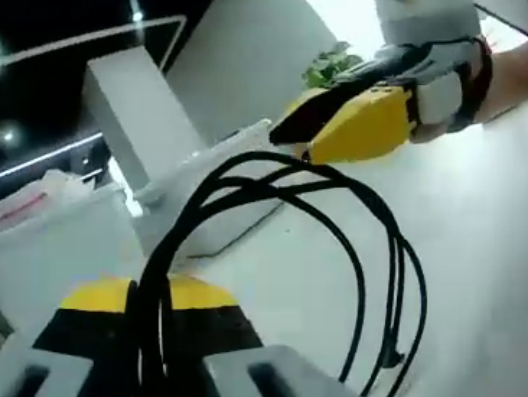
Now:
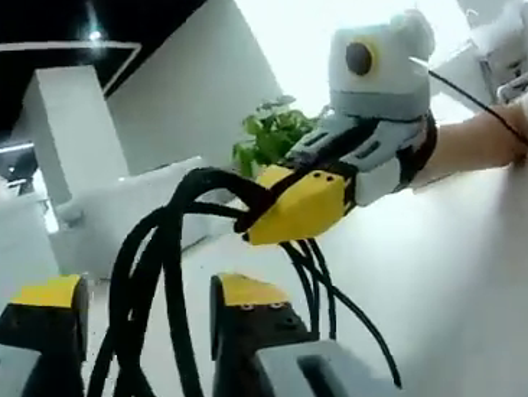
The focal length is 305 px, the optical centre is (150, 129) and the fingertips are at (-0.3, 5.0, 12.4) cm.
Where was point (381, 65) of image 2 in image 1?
out of view
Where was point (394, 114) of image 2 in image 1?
[445, 36]
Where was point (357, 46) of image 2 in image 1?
out of view
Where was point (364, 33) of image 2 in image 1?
out of view
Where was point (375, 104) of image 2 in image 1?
[424, 28]
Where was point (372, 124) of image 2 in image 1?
[426, 49]
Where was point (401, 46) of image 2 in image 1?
out of view
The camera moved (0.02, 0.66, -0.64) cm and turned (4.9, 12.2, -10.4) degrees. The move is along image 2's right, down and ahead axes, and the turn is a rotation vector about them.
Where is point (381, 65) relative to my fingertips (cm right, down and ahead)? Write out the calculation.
Same point in image 1: out of view, so can't triangulate
Estimated depth ~ 15.5 cm
Right of the camera ~ 15.3 cm
Down from the camera ~ -4.2 cm
From the fingertips = (right, down, depth) - fingertips = (15.3, -4.2, 15.5) - (-0.3, 5.0, 12.4) = (15.6, -9.2, 3.1) cm
Between the fingers? no
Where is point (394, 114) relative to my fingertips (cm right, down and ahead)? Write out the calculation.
Same point in image 1: (445, 36)
Lens distortion: too large to triangulate
Estimated depth ~ 15.6 cm
Right of the camera ~ 16.4 cm
Down from the camera ~ -1.0 cm
From the fingertips = (right, down, depth) - fingertips = (16.4, -1.0, 15.6) - (-0.3, 5.0, 12.4) = (16.7, -6.0, 3.2) cm
Between the fingers? no
